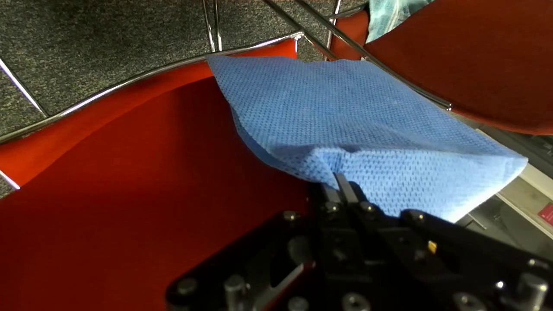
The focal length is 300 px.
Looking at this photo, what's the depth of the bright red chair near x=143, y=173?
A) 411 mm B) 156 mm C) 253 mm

C) 253 mm

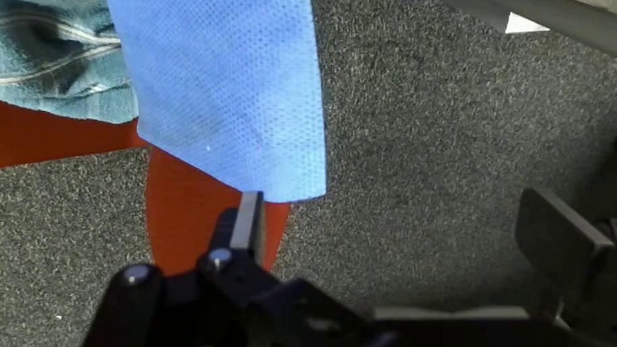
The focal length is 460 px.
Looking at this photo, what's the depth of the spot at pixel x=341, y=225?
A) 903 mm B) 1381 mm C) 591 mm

B) 1381 mm

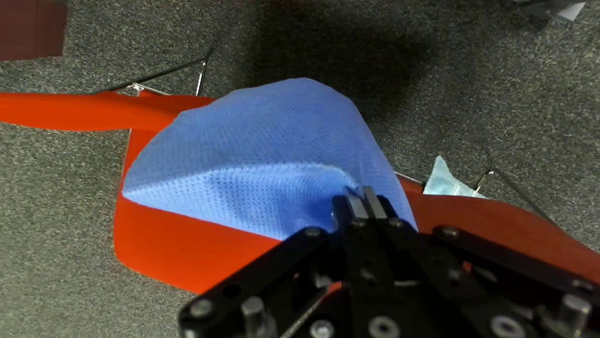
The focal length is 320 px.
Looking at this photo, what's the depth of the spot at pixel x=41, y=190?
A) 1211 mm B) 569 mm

A) 1211 mm

